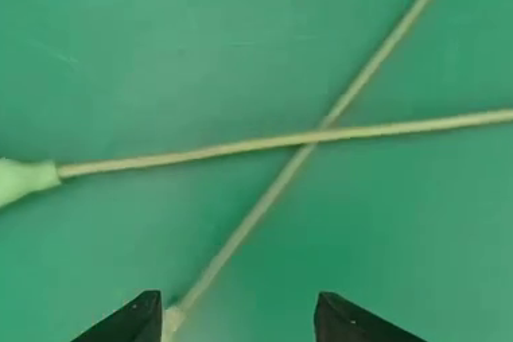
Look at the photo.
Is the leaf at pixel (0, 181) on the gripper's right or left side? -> Left
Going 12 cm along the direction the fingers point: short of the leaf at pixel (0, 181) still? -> No
